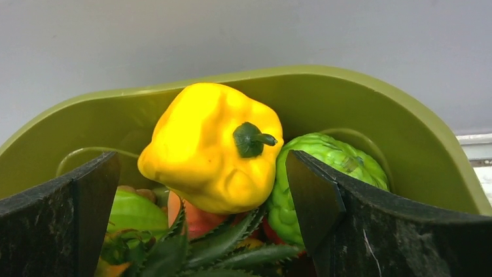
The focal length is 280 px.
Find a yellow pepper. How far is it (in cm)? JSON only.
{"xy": [209, 154], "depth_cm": 15.1}
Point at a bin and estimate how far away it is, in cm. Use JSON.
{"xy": [329, 99], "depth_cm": 16.9}
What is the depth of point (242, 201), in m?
0.155
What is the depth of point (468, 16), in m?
0.183
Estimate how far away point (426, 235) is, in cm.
5.4
